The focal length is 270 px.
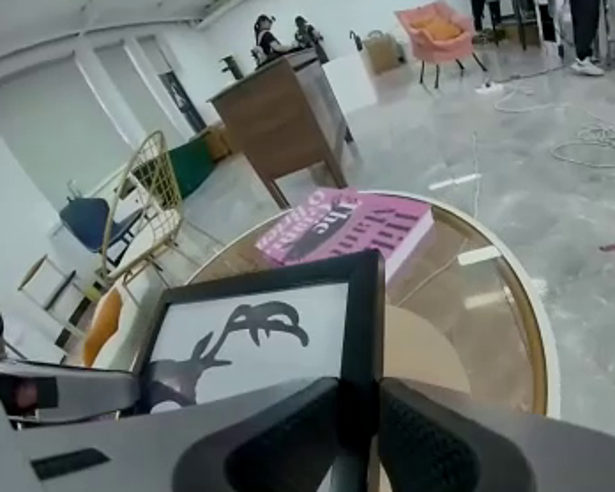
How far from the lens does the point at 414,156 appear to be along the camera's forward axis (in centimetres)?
141.6

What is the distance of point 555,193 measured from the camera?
76.2 centimetres

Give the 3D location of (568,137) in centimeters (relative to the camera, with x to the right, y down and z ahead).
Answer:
(129.0, -58.2, 90.6)

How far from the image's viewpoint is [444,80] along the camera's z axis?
2.241 m

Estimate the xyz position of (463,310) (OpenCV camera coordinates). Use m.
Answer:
(0.176, 0.074, 0.263)

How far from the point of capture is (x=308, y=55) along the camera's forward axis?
1.467 m

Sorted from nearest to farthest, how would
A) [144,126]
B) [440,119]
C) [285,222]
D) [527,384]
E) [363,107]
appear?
[527,384]
[285,222]
[440,119]
[363,107]
[144,126]

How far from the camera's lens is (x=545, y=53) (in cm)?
177.8

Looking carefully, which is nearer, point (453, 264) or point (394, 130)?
point (453, 264)

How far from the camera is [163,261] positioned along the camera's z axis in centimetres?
212.0

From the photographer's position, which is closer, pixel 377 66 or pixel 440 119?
pixel 440 119

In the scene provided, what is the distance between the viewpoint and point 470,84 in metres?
1.905

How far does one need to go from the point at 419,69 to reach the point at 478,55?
0.788m

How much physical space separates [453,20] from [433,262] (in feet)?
9.826

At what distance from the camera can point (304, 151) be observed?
141.6cm

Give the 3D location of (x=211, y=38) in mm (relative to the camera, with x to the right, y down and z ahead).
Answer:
(-1954, -3880, 4329)

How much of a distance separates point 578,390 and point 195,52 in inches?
246.47

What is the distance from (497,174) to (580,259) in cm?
56.8

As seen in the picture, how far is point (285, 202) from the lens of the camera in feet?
5.437

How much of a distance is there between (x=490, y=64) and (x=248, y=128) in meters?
2.693

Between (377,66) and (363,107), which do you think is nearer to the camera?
(363,107)

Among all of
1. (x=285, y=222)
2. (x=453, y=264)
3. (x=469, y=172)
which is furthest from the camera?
(x=469, y=172)

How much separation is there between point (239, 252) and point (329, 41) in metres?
4.956
